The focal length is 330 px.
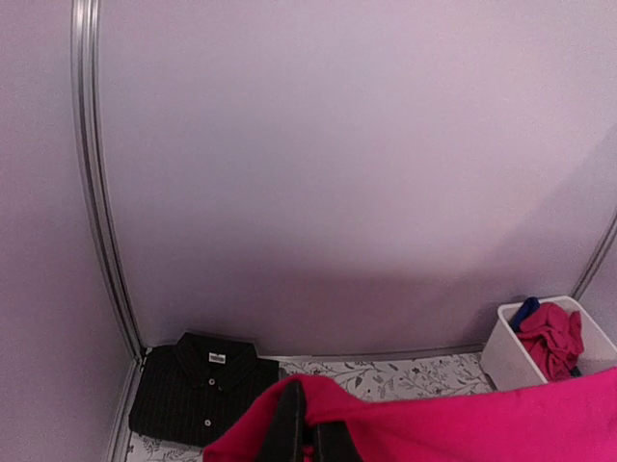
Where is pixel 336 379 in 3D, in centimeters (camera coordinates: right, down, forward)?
(6.8, 33.3, 66.1)

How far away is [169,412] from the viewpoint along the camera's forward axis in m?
0.482

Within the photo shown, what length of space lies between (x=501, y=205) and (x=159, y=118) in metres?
0.620

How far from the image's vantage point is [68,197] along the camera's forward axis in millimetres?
386

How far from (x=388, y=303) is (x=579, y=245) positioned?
560mm

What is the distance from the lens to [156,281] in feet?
1.887

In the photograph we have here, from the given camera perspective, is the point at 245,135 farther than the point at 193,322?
No

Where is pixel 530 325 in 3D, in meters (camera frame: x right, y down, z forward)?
(0.559, 0.247, 0.662)

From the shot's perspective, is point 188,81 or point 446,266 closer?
point 188,81

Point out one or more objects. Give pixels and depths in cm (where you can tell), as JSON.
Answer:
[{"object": "pink fabric", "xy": [481, 423]}, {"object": "folded dark charcoal polo", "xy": [199, 384], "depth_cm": 53.4}]

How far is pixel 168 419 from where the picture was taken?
0.472 m

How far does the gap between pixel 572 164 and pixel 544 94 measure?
18.8cm

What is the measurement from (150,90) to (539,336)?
0.949 meters

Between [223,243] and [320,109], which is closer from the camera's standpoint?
[320,109]

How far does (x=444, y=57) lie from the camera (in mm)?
418

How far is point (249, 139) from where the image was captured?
46.2 centimetres

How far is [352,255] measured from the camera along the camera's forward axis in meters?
0.584

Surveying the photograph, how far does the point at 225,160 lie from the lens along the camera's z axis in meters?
0.473
